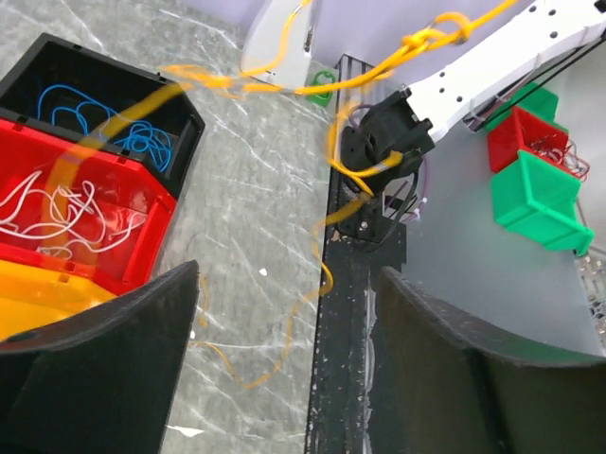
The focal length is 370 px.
[INFO] d(the spot at pixel (x=452, y=234), the spot at pixel (x=53, y=382)) (metres): 0.594
[INFO] depth at the spot at pixel (x=53, y=382) (metres): 0.064
[INFO] distance from camera to the spot at pixel (x=369, y=123) (metres): 0.451
[INFO] camera-to-spot at pixel (x=277, y=358) distance (metres): 0.398
[INFO] the spot at pixel (x=273, y=208) camera depth (metres): 0.483
[INFO] closer: the spot at pixel (x=239, y=388) or the spot at pixel (x=350, y=148): spot at pixel (x=239, y=388)
[INFO] sensor-to-spot at pixel (x=452, y=234) distance (metres): 0.586
[INFO] real distance the spot at pixel (x=277, y=358) to the spot at pixel (x=239, y=388) (metres): 0.051
